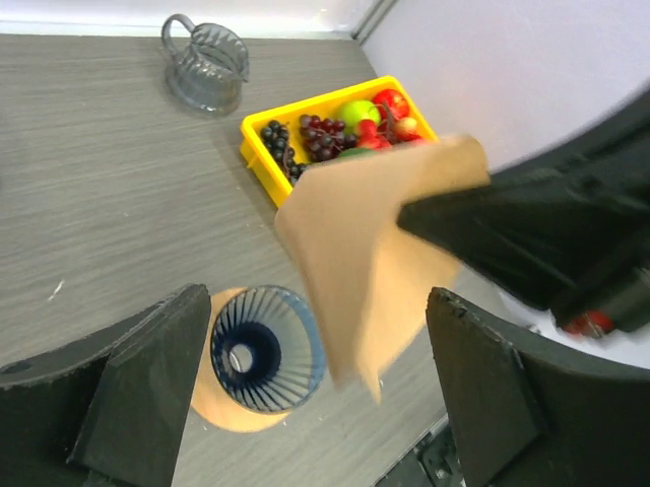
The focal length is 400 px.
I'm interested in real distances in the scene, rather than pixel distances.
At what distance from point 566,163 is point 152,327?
155mm

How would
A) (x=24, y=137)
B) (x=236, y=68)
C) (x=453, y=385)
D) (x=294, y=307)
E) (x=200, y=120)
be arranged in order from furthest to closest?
1. (x=200, y=120)
2. (x=236, y=68)
3. (x=24, y=137)
4. (x=294, y=307)
5. (x=453, y=385)

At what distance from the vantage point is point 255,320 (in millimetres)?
349

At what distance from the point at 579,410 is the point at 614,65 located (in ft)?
2.33

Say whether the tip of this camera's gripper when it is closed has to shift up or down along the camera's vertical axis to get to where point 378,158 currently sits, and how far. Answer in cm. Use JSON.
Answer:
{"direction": "up", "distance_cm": 5.6}

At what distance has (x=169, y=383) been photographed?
0.11 meters

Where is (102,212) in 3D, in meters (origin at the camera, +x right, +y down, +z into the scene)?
(-0.261, -0.039, 0.462)

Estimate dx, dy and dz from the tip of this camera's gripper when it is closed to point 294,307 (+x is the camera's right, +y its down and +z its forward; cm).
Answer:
(-2.4, 3.5, 19.2)

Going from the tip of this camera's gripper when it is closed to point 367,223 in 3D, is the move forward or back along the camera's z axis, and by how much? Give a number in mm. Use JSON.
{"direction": "forward", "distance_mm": 22}

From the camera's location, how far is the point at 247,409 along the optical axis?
0.974 feet

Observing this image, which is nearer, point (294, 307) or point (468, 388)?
point (468, 388)

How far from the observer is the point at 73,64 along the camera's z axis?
1.672 ft

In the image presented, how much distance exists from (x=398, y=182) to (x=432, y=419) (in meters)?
0.53

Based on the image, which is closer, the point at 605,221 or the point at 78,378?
the point at 78,378

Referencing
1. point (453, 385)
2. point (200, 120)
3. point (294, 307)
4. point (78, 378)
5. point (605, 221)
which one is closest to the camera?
point (78, 378)

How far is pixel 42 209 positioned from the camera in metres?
0.43

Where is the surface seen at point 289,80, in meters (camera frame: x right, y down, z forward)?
(-0.064, -0.293, 0.704)

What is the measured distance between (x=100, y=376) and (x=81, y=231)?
435 millimetres

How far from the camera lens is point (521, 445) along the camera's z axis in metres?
0.08

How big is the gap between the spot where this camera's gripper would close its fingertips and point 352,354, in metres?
0.04

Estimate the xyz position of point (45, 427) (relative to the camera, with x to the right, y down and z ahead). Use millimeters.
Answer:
(-44, 28, 61)

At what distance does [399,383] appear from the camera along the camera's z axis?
1.920 feet

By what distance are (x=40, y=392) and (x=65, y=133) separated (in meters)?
0.52

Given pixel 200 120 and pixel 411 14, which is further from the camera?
pixel 411 14

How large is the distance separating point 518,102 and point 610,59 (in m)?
0.14

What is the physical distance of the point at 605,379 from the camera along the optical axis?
2.44 inches

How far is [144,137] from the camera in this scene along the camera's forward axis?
0.52 m
